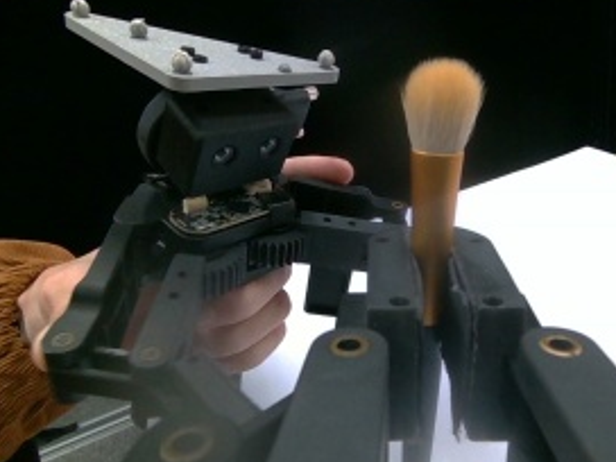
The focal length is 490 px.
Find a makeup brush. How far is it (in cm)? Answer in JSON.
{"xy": [445, 84], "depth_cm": 8.0}
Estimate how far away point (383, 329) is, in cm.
7.7
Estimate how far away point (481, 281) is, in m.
0.084
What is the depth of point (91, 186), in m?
0.867
